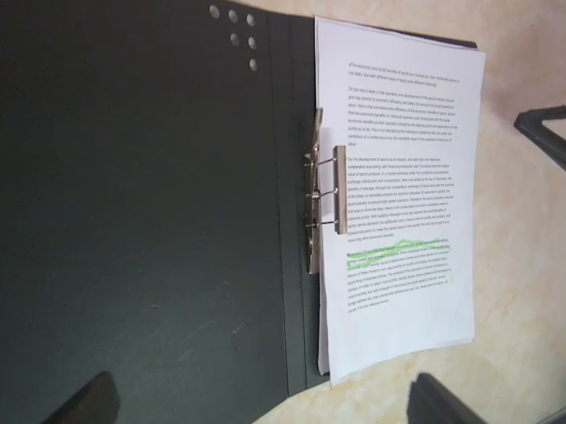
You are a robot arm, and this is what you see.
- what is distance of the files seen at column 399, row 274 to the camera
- 33.0 cm
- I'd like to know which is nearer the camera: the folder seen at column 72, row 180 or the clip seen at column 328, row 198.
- The folder
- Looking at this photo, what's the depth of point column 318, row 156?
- 27.0 cm
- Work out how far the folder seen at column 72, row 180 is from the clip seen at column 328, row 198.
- 19.7 cm
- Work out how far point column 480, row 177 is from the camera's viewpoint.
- 38.1 cm
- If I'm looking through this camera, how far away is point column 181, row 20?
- 20.9 cm
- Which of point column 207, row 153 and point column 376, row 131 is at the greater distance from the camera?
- Point column 376, row 131
